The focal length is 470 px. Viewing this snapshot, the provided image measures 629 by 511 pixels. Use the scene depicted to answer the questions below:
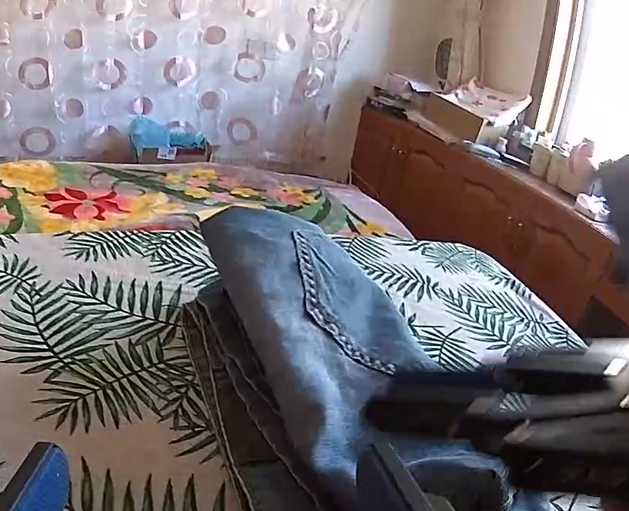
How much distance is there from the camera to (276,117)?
2.176 meters

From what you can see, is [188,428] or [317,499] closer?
[317,499]

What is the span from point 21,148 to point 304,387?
2031 millimetres

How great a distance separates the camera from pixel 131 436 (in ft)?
0.776

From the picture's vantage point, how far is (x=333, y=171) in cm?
244.8

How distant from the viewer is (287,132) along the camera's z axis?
222.2 centimetres

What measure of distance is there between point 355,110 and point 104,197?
60.79 inches

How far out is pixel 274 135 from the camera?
220.8 cm

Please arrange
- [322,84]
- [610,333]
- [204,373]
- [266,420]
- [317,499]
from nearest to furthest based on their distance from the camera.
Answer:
[317,499] → [266,420] → [204,373] → [610,333] → [322,84]

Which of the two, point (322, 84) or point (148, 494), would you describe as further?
point (322, 84)

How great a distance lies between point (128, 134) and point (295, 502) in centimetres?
202.3

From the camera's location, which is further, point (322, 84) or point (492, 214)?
point (322, 84)

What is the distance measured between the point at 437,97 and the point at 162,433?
2.036 m

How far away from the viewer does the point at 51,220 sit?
97.5 centimetres

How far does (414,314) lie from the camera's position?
44.0 centimetres

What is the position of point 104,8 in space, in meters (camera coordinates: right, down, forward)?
(-0.787, -1.066, 1.652)

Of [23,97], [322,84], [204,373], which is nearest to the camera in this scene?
[204,373]

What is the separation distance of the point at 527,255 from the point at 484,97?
0.829m

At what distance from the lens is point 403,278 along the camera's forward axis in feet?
1.646

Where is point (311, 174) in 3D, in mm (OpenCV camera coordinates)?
(-9, -402, 2364)

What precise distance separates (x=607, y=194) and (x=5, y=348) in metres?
1.825

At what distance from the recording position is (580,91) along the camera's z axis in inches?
70.99

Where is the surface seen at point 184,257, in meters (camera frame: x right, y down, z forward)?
(-0.118, 0.001, 0.427)
